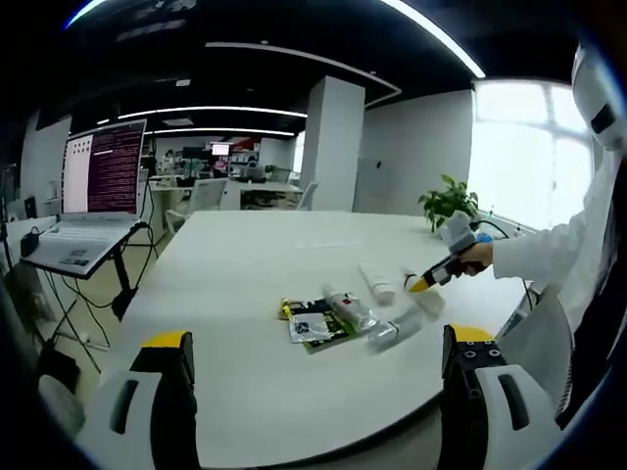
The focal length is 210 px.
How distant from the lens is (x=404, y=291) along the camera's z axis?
1.576ft

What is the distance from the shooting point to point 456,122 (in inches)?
83.51

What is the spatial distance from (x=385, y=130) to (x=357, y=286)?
12.708ft

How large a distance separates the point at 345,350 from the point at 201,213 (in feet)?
3.336

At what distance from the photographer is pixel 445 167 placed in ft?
7.945

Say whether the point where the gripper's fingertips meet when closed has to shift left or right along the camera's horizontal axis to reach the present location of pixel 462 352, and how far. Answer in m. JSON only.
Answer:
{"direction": "right", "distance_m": 0.071}

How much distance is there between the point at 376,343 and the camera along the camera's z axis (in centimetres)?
30.7

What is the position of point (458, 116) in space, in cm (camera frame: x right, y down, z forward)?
(197.0, -165.5, 204.6)

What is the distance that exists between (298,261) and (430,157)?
2.963 meters

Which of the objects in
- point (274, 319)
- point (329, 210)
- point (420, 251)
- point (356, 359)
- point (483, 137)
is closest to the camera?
point (356, 359)

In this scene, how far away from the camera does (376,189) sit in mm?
3821

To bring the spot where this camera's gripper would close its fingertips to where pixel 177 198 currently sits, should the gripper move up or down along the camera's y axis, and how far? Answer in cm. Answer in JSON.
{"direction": "up", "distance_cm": 52.2}

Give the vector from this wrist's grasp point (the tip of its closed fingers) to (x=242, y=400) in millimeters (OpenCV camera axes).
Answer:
(-90, 154, 56)

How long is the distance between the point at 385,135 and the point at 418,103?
3.215ft

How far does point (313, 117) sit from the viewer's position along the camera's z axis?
10.163ft

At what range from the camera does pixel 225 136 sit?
532.7 centimetres

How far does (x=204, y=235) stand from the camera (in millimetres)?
697

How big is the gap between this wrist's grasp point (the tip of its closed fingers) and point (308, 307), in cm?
27.5

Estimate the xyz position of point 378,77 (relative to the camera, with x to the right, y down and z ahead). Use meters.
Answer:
(0.985, -2.549, 2.564)

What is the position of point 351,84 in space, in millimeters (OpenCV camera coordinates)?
(559, -2532, 2814)

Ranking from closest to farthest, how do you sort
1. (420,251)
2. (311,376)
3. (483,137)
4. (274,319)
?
(311,376) → (274,319) → (420,251) → (483,137)

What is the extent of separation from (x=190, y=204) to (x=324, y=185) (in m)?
2.146

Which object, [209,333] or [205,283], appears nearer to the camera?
[209,333]

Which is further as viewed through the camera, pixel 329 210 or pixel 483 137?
pixel 329 210

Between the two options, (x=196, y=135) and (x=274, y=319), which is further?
(x=196, y=135)

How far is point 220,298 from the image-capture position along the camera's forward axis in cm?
37.7

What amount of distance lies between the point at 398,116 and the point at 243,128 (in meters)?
4.461
